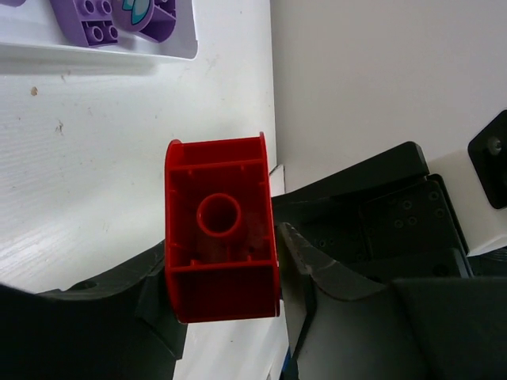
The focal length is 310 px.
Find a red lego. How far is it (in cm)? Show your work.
Position in the image: (223, 277)
Opposite edges: (212, 140), (225, 319)
Size in the image = sqrt((225 - 212)^2 + (319 - 140)^2) = 179 px
Physical size: about 6.0 cm
Depth = focal length * physical size / size in the image = 310 * 6.0 / 179 = 10.4 cm
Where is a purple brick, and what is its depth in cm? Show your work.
Position in the image: (85, 20)
Opposite edges: (59, 23), (112, 23)
Size in the image = 112 - 59 = 53 px
Physical size: about 3.5 cm
Depth = focal length * physical size / size in the image = 310 * 3.5 / 53 = 20.5 cm
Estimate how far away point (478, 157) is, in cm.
16.3
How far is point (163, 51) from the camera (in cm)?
29.5
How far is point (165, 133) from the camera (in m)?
0.328
